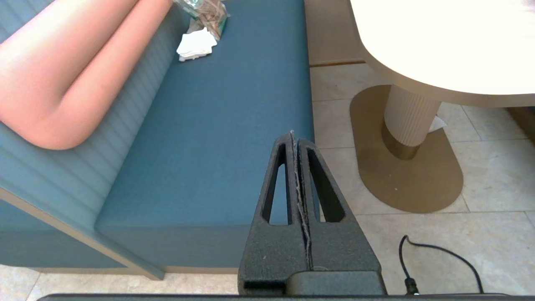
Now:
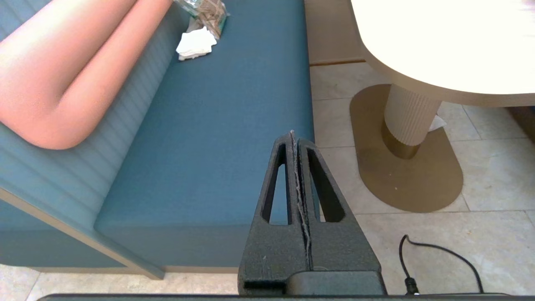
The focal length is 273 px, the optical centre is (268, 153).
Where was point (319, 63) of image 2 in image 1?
[319, 64]
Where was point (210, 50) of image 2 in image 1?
[210, 51]
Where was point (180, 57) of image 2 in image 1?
[181, 58]
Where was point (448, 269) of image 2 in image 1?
[448, 270]
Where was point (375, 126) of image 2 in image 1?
[375, 126]
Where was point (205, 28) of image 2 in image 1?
[206, 29]
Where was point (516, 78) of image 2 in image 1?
[515, 79]
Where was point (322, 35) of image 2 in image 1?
[322, 36]
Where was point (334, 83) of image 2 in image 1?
[334, 84]
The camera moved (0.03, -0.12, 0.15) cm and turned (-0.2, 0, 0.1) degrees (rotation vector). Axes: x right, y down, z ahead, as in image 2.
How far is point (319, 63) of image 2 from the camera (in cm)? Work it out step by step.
Match in image 1: (319, 64)
Lens distortion: small
With the camera's turn undone = (319, 64) rotated by (0.2, 0, -0.1) degrees = (319, 63)
Disparity in x = 319 − 319 = 0 px, too small to triangulate
Estimated depth ≈ 169.0 cm
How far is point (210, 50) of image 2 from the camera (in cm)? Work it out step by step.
Match in image 1: (210, 51)
Lens distortion: small
With the camera's turn undone = (210, 51) rotated by (0.2, 0, -0.1) degrees = (210, 50)
Disparity in x = 210 − 210 = 0 px, too small to triangulate
Estimated depth ≈ 110.7 cm
